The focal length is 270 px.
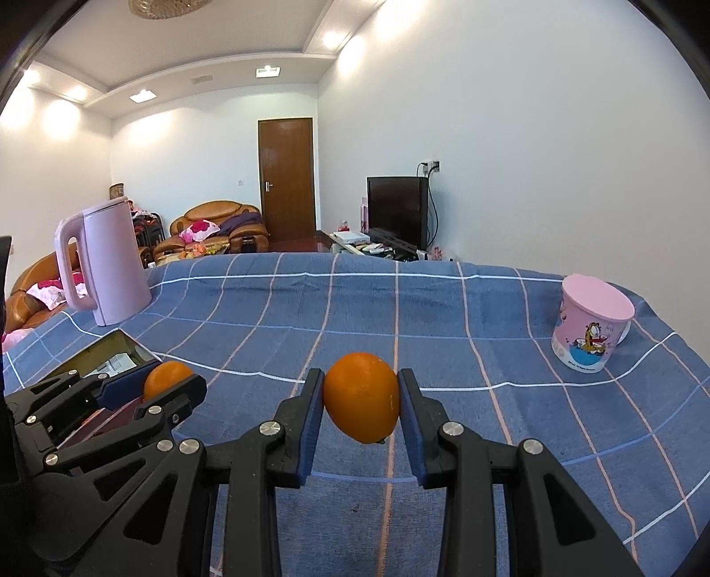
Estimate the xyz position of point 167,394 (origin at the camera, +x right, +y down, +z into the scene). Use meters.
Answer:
(-0.098, 0.045, 0.109)

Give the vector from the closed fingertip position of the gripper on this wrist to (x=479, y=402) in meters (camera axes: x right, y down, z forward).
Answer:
(0.103, 0.047, 0.079)

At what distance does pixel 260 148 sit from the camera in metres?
3.499

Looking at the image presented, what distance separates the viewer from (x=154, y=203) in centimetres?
312.5

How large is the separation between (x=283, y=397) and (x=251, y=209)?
3.847 meters

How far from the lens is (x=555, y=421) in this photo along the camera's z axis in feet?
0.574

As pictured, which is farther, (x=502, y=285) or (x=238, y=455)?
(x=502, y=285)

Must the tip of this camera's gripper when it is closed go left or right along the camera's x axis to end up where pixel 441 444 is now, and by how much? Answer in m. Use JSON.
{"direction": "right", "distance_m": 0.024}

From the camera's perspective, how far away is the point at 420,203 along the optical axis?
4.808 ft

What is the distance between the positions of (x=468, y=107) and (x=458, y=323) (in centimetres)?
136.4

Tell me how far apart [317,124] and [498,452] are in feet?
15.326

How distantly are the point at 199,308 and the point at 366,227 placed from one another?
2095 millimetres

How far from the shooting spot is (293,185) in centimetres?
395.4

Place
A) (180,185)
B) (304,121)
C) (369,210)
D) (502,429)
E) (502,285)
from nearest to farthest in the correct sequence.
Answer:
(502,429) < (502,285) < (369,210) < (180,185) < (304,121)

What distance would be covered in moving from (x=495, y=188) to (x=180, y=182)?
4177mm

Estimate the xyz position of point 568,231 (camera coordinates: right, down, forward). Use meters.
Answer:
(0.803, -0.281, 0.783)

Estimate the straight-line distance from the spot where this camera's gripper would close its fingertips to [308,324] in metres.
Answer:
0.218

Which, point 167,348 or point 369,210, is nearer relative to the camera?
point 167,348

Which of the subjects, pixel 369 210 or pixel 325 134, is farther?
pixel 325 134

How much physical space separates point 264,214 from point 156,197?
6.070ft

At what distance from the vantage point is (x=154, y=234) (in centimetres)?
300.4

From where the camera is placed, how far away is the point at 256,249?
3.083 metres

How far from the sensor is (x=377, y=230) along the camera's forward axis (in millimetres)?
2040

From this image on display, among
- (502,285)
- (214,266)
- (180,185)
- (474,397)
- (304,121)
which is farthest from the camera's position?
(304,121)

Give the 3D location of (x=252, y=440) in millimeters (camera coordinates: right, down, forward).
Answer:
(-32, 40, 70)

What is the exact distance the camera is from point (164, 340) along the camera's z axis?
0.300 metres

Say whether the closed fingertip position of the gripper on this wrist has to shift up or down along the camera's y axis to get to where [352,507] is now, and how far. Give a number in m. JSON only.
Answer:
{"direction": "down", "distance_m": 0.088}
